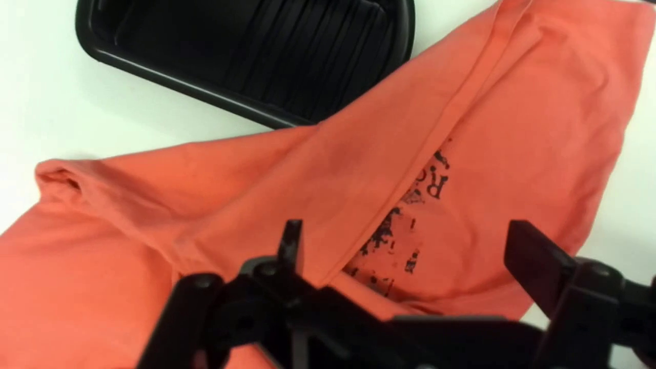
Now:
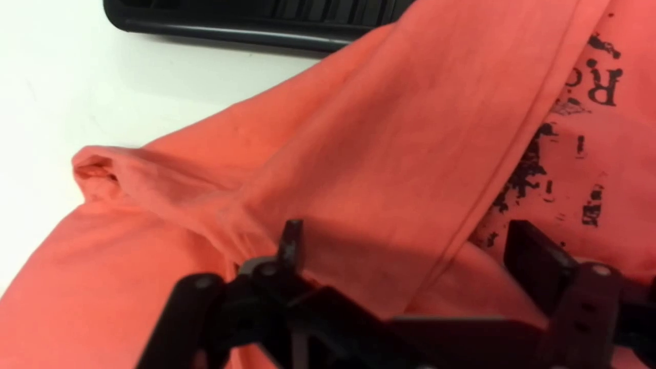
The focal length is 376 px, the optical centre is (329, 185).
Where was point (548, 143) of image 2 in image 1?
[396, 218]
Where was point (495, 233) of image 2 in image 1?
[357, 268]
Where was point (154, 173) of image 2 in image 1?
[120, 195]
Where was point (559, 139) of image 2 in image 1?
[402, 217]
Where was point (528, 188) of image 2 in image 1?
[381, 243]
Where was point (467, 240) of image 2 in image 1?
[342, 270]
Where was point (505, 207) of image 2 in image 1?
[366, 252]
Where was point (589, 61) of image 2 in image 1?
[432, 167]
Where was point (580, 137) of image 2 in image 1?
[413, 219]
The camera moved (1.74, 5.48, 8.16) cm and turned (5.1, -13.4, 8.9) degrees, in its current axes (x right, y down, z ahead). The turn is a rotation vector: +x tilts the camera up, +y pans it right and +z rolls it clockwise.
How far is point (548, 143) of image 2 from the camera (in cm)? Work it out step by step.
Match in image 1: (396, 218)
Lens distortion: small
Without the rotation = (396, 218) rotated by (-5.1, 13.4, -8.9) degrees = (501, 237)
Shift in y = 237 - 143 = 94 px
Pixels from centre = 237 - 185 = 52 px
Depth = (focal length · move down - pixels from centre · move ahead) / shift = (376 · 5.48 - 52 · 8.16) / 94 = (2060.48 - 424.32) / 94 = 1636.16 / 94 = 17.4 cm
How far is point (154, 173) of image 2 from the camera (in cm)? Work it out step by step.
Match in image 1: (120, 195)
Lens distortion: small
Without the rotation = (120, 195) rotated by (-5.1, 13.4, -8.9) degrees = (228, 249)
Shift in y = 249 - 173 = 76 px
Pixels from centre = 249 - 185 = 64 px
Depth = (focal length · move down - pixels from centre · move ahead) / shift = (376 · 5.48 - 64 · 8.16) / 76 = (2060.48 - 522.24) / 76 = 1538.24 / 76 = 20.2 cm
